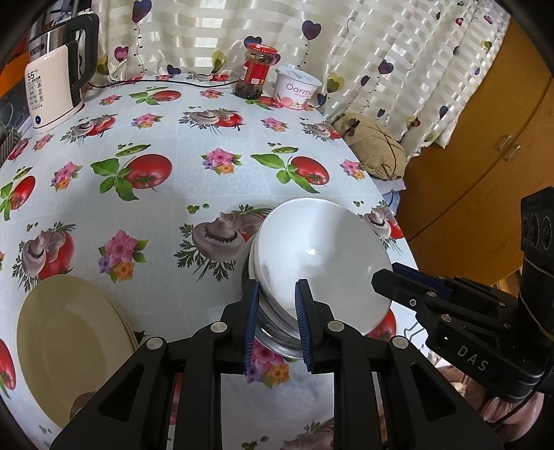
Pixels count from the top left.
Input: Distance between the spot at pixel (x=356, y=266) and the white yogurt tub seen at (x=298, y=88) please
(in millimeters) Number only.
Output: 423
Input: Distance between the spot at pixel (x=373, y=316) and the spot at pixel (x=369, y=276) please
(in millimeters) Number only.
Output: 37
Input: Distance between the spot at pixel (x=447, y=166) and the spot at pixel (x=313, y=381) please
(in millimeters) Number only.
Output: 982
Input: Distance between the spot at pixel (x=449, y=276) and the spot at pixel (x=258, y=96) please
(in millimeters) Number only.
Output: 1042
